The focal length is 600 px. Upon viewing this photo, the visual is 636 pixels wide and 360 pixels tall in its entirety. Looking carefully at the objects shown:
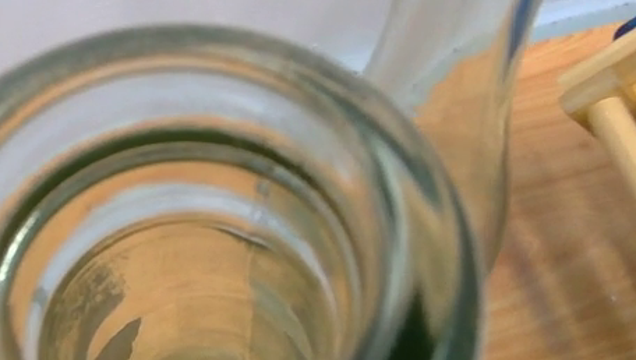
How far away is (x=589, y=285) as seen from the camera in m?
0.39

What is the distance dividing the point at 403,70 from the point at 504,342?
247 millimetres

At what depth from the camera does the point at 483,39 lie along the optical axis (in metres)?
0.15

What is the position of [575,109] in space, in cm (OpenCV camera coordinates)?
(9.7, -2.6, 25.1)

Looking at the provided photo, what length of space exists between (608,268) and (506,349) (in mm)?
87

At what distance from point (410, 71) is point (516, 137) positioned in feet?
1.01

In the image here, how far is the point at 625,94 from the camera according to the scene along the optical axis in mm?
249

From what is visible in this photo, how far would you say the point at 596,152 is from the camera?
444mm

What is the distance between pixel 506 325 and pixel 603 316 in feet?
0.18

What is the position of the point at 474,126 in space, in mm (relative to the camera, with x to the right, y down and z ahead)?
(43, -14, 179)

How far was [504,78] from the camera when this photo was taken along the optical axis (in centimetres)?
17.0

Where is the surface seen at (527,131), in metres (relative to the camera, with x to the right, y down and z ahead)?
(0.143, -0.032, 0.451)

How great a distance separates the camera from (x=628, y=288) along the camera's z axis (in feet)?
1.27

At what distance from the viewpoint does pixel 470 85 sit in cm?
16.5

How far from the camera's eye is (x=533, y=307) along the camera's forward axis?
0.38m

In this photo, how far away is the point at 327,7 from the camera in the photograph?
430mm

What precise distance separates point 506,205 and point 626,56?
6.98 inches

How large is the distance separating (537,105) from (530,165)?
5.5 centimetres
